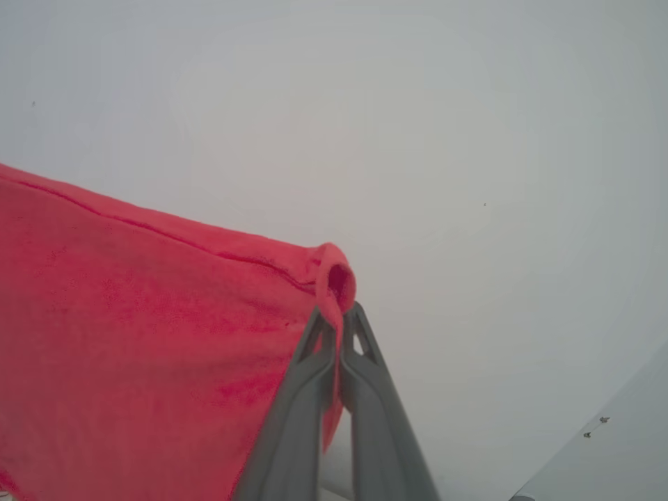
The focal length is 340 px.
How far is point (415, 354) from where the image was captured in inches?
17.98

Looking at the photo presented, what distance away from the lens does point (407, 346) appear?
17.85 inches

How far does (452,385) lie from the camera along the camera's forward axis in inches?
18.44

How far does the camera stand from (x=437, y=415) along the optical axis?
0.482 metres
